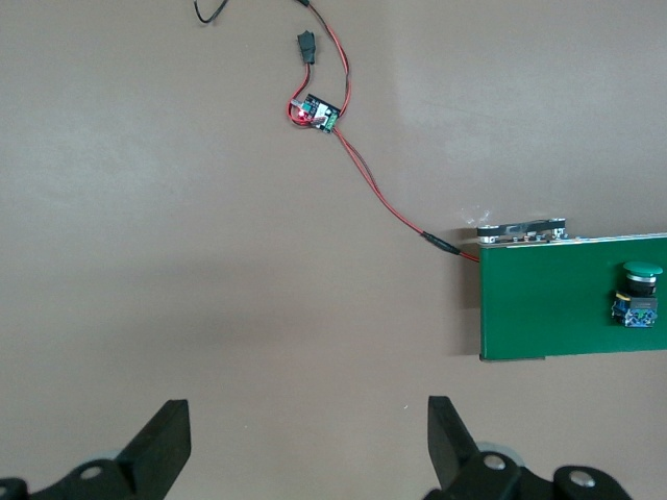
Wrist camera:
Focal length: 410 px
From the image, estimate how long the small circuit board at pixel (320, 111) really is.
=> It comes to about 5.1 centimeters.
What would you say the width of the small circuit board at pixel (320, 111) is?
=> Roughly 3.5 centimeters.
Estimate the camera's range to the small circuit board at pixel (320, 111).
=> Maybe 53.6 centimeters.
Measure the small circuit board at pixel (320, 111) to the green-capped button at pixel (644, 270), straight line.
=> Close to 45.1 centimeters.
